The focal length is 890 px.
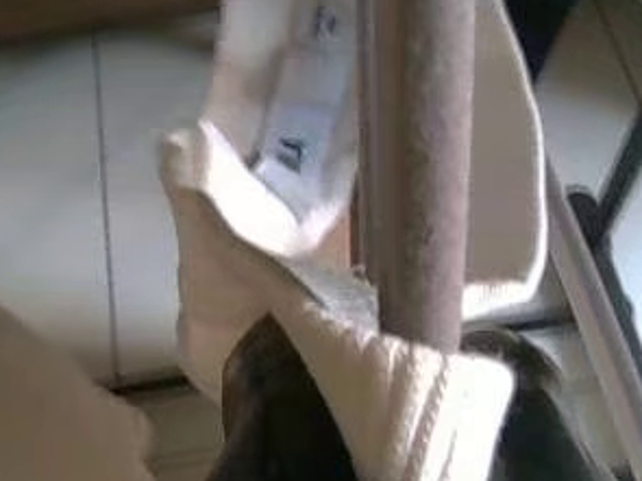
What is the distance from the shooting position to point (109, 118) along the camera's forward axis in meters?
0.90

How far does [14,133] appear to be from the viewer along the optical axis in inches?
35.77

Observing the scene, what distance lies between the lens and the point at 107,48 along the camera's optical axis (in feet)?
3.13

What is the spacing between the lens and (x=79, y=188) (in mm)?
883

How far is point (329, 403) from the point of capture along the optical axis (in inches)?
2.50

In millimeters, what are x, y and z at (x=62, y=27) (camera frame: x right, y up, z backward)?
(-237, 195, -811)

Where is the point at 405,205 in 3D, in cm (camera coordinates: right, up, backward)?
(0.6, 0.2, -6.3)

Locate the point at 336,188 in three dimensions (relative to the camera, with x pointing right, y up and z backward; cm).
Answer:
(0.3, 0.9, -15.9)

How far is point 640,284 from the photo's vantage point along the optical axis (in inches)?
30.84

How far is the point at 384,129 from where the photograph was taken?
0.06 metres

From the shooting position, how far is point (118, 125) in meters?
0.90

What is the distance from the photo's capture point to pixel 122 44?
955 mm
